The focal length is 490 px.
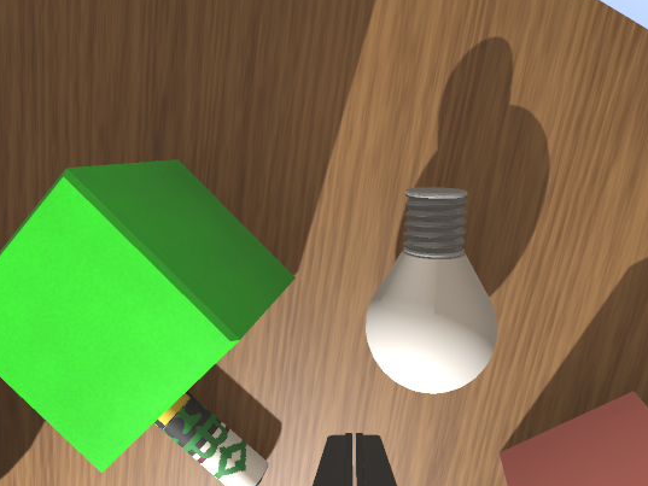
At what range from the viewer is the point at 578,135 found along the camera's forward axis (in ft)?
0.446

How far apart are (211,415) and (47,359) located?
6.6 centimetres

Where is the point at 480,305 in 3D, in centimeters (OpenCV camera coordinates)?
(4.1, 1.6, 12.4)

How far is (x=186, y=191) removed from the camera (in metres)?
0.146

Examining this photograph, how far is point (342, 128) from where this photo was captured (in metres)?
0.148

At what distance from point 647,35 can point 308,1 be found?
0.310ft

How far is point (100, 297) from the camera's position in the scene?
0.114 m

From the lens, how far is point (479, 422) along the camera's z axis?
0.522 feet

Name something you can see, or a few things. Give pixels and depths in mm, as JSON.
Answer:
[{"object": "battery", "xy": [212, 445], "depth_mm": 165}, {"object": "bulb", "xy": [432, 302], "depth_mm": 121}, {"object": "cube", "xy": [117, 299], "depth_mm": 113}]

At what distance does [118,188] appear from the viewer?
0.393 ft

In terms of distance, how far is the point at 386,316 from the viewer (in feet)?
0.413

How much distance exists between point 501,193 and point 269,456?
121mm

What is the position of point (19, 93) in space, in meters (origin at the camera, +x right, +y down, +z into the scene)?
(-0.099, -0.049, 0.166)

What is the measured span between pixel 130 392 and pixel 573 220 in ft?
0.422

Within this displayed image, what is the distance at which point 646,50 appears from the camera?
5.06 inches
